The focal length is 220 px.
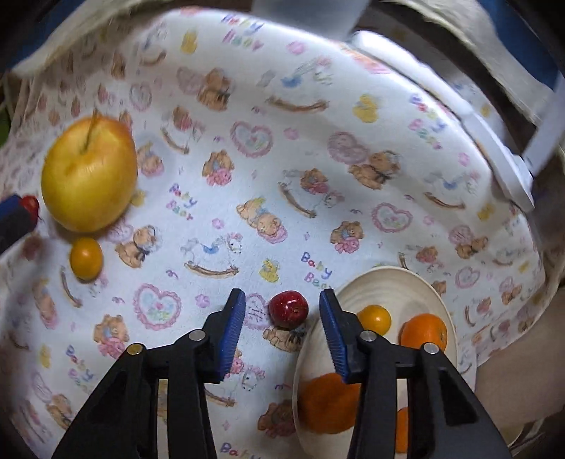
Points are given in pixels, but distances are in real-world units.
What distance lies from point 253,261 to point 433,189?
15.1 cm

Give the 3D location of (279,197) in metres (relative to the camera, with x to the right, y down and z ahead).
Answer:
(-0.003, -0.035, 0.187)

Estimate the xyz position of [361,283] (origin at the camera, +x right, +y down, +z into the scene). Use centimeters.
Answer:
(6.4, 3.7, 16.5)

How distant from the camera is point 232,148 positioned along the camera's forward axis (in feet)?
0.552

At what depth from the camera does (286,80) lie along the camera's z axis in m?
0.109

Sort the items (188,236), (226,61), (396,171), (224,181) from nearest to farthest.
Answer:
(226,61) → (396,171) → (188,236) → (224,181)

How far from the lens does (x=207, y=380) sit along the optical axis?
0.061 metres

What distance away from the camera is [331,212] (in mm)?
185

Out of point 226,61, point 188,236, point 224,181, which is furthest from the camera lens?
point 224,181

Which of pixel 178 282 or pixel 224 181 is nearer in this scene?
pixel 178 282

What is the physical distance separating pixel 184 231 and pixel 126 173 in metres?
0.066

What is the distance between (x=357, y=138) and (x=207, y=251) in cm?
13.6

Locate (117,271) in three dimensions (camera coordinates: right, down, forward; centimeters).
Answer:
(-12.4, 2.5, 12.7)

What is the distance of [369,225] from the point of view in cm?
18.1

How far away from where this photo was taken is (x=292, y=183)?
0.177m

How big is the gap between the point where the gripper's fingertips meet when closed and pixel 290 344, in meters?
0.045

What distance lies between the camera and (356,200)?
167 millimetres

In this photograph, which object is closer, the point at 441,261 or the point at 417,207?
the point at 417,207

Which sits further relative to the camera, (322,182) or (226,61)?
(322,182)

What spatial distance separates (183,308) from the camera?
13.4 centimetres

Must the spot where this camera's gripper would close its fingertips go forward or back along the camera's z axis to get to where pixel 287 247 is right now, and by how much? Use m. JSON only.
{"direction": "forward", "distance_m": 0.054}

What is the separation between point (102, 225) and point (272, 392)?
17.3 cm

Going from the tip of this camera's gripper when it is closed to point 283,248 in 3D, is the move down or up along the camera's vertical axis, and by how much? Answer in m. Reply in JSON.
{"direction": "up", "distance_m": 0.028}

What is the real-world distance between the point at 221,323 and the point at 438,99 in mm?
215

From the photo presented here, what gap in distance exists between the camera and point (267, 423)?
0.363 ft

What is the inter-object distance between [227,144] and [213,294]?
4.77 inches

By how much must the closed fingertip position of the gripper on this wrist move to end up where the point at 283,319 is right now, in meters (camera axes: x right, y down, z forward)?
(0.000, 0.018, 0.010)
